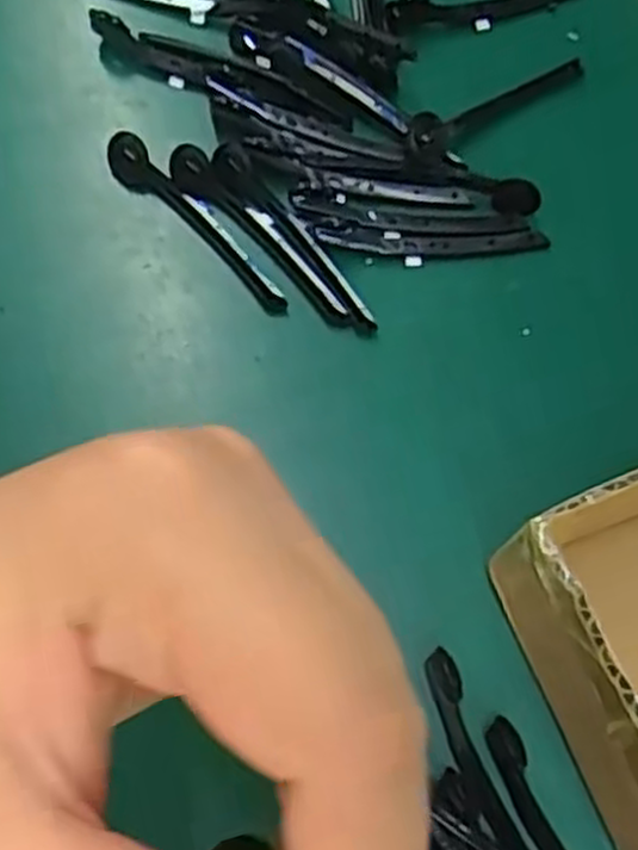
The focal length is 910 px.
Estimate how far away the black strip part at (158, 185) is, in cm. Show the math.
Edge pixels: (110, 138), (278, 315)
Real size ≈ 7.4 cm
Size in pixels = √((278 − 110)² + (315 − 138)²) = 244 px
Depth = focal length × real size / size in pixels = 910 × 7.4 / 244 = 27.6 cm
